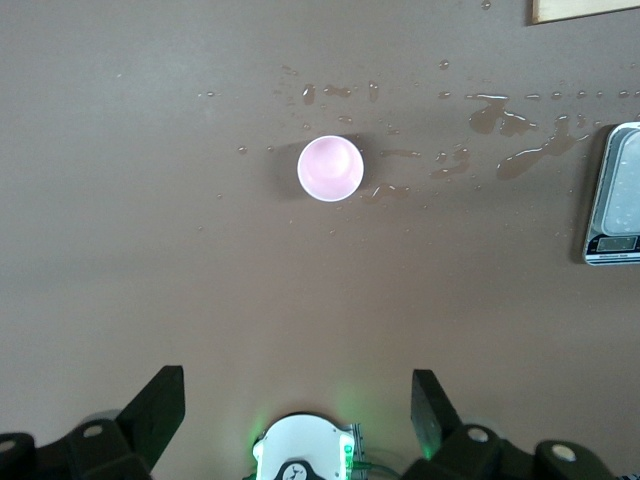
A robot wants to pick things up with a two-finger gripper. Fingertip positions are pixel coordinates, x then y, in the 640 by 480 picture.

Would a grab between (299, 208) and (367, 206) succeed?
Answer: No

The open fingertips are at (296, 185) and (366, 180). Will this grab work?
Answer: Yes

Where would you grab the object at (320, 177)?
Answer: [[295, 169], [364, 159]]

